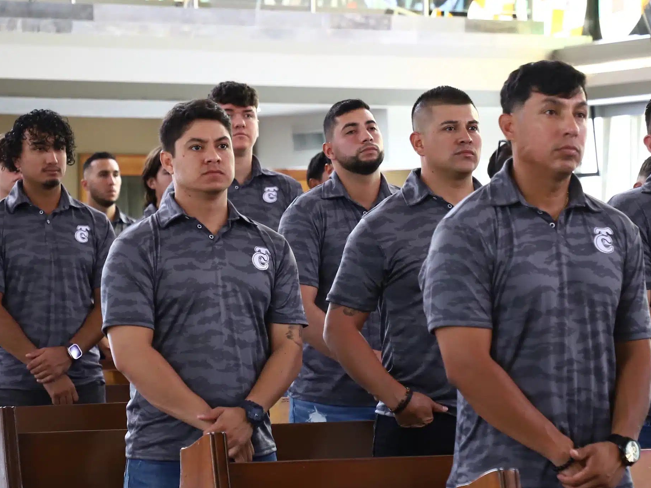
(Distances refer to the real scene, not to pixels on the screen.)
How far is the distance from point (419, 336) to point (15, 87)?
29.5ft

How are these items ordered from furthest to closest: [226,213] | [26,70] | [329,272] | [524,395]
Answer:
[26,70] > [329,272] > [226,213] > [524,395]

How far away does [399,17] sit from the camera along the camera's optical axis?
1289cm

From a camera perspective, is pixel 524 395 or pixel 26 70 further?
pixel 26 70

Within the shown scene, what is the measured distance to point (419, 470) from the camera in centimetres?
332

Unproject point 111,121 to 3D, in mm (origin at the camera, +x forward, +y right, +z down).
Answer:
(16490, -2121, -1213)

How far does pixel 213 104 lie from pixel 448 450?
0.94 metres

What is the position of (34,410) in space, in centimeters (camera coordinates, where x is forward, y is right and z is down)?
(431, -75, 43)

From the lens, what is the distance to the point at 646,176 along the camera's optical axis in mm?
5659

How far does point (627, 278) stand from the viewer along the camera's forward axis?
10.3 feet

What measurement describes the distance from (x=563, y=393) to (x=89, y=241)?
2.28 m

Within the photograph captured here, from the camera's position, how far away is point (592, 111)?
1362 centimetres

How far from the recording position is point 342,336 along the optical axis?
3.82 meters

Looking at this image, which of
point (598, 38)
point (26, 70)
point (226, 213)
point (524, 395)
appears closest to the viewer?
point (524, 395)

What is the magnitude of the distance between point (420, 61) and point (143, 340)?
9750mm

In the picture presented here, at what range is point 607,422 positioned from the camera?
3044 millimetres

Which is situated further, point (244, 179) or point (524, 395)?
point (244, 179)

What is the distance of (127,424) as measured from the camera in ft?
12.7

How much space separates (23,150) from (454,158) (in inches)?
61.1

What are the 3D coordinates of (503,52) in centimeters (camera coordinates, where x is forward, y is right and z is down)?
(1336, 142, -153)

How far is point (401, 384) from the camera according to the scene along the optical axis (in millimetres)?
3810

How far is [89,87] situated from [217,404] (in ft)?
30.4

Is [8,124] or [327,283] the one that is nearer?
[327,283]
